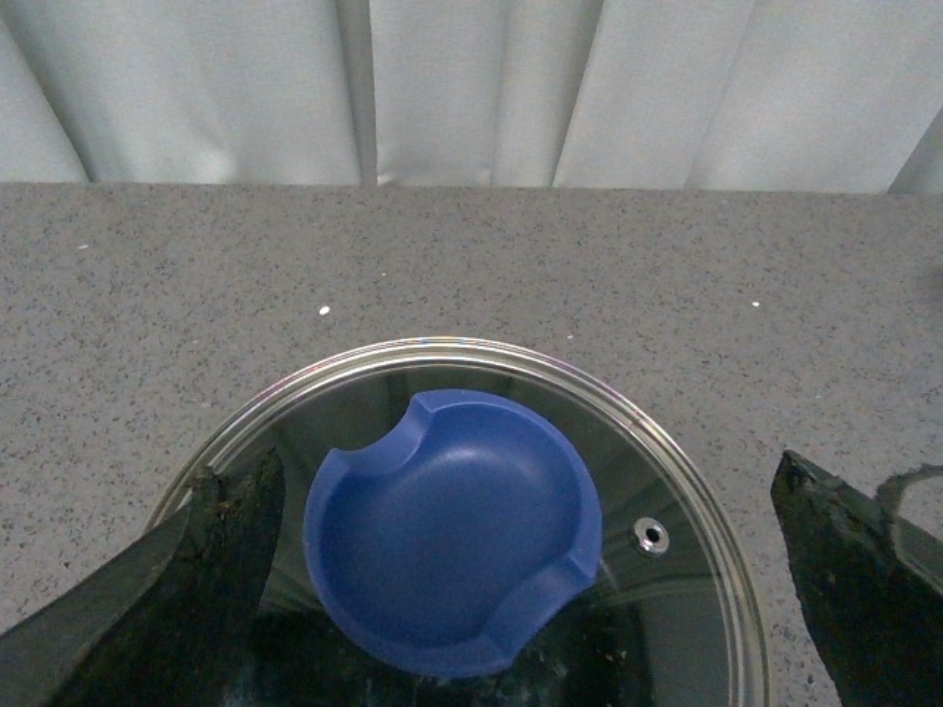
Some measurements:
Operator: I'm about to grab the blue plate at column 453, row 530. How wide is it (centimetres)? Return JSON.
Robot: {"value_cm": 5.8}
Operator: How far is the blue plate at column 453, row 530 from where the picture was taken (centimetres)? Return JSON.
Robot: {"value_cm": 12.1}
